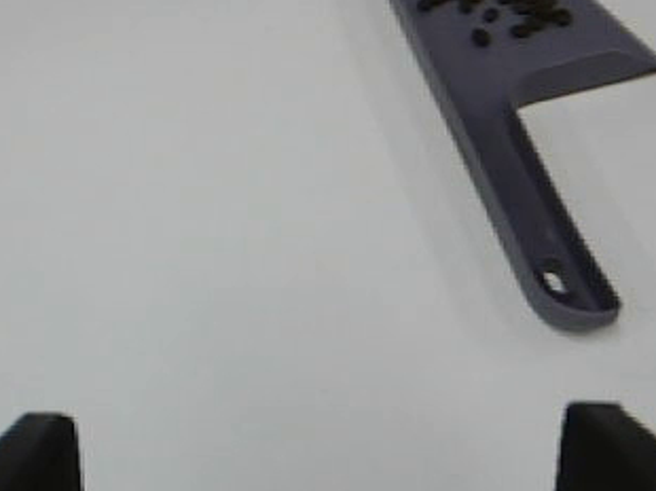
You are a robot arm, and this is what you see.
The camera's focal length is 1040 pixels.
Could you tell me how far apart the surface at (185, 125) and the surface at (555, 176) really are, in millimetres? 182 millimetres
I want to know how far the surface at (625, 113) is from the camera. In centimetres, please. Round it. 49 centimetres
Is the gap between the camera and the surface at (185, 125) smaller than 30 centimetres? no
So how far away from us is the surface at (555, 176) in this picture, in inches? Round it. 19 inches
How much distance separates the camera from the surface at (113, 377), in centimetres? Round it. 43 centimetres
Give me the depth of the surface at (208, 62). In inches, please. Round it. 21 inches
